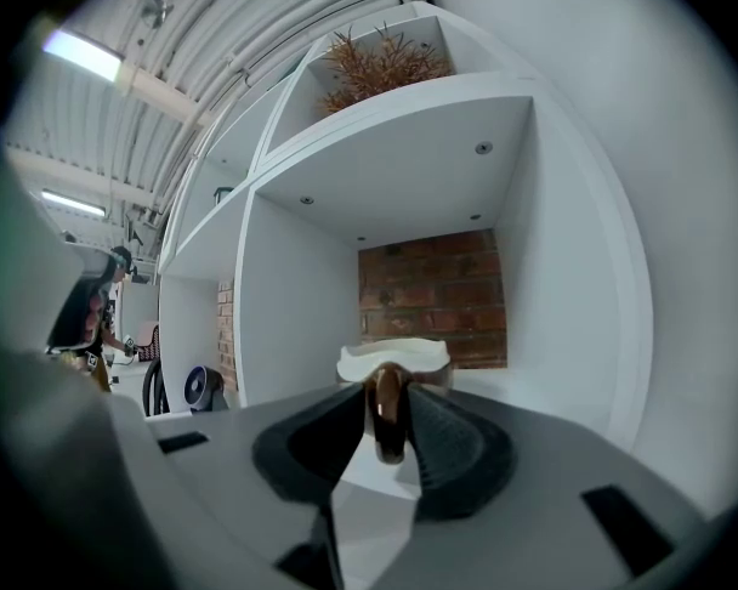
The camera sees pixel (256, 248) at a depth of 7 inches.
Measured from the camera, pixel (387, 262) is 17 inches away.
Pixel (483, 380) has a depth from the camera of 9 inches.
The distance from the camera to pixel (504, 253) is 9 inches.
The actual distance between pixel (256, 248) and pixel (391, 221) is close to 7 inches.
